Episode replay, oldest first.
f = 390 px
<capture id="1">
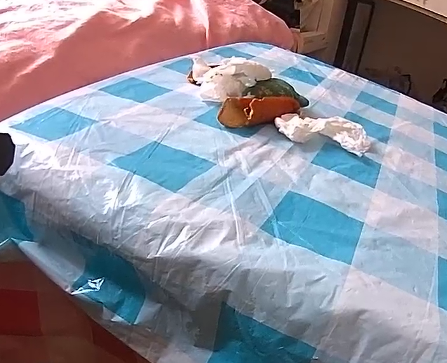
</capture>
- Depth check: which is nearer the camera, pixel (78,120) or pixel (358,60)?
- pixel (78,120)
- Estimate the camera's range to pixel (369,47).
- 63.9 inches
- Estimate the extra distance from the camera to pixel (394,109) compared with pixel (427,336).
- 12.9 inches
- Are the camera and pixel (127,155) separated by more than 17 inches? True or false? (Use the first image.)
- false
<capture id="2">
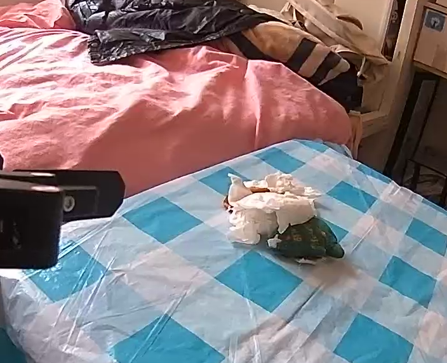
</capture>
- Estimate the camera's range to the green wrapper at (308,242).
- 13.1 inches
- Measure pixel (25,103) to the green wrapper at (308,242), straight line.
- 15.2 inches
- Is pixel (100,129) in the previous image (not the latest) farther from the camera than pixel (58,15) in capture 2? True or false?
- false
